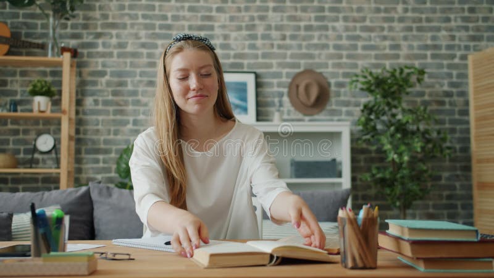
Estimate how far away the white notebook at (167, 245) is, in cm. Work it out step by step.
Endpoints: (112, 241), (226, 241)
True size ≈ 33.3 cm
Apparent size = 226 − 112 = 114 px
Focal length ≈ 440 px
Depth = focal length × true size ÷ apparent size = 440 × 33.3 ÷ 114 = 128.5 cm
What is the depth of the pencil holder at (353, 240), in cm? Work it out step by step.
Endpoints: (356, 219), (356, 269)
True size ≈ 10.2 cm
Apparent size = 269 − 219 = 50 px
Depth = focal length × true size ÷ apparent size = 440 × 10.2 ÷ 50 = 89.8 cm
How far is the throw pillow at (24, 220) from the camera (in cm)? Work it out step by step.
Endpoints: (11, 220), (61, 209)
True size ≈ 27.5 cm
Apparent size = √((61 − 11)² + (220 − 209)²) = 51 px
Depth = focal length × true size ÷ apparent size = 440 × 27.5 ÷ 51 = 237.3 cm
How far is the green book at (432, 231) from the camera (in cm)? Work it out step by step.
Endpoints: (387, 229), (479, 232)
True size ≈ 18.8 cm
Apparent size = √((479 − 387)² + (232 − 229)²) = 92 px
Depth = focal length × true size ÷ apparent size = 440 × 18.8 ÷ 92 = 89.9 cm
